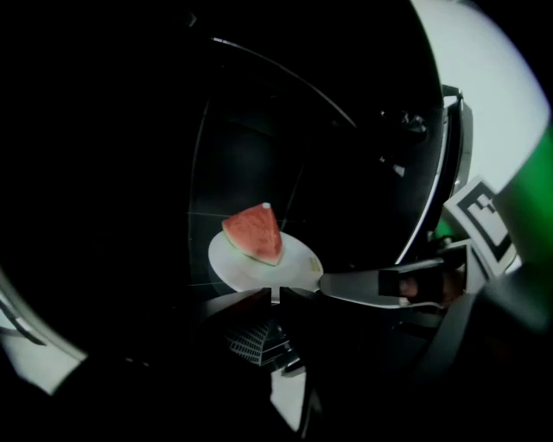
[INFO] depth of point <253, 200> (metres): 0.357
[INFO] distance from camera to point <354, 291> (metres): 0.103
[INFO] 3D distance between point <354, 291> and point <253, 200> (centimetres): 31.4
